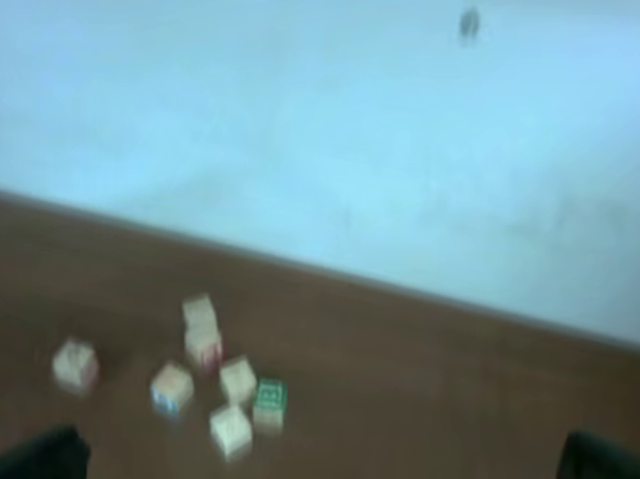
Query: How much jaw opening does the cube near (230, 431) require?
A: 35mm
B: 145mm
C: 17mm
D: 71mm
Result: A
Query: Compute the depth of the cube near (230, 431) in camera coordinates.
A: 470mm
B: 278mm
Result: A
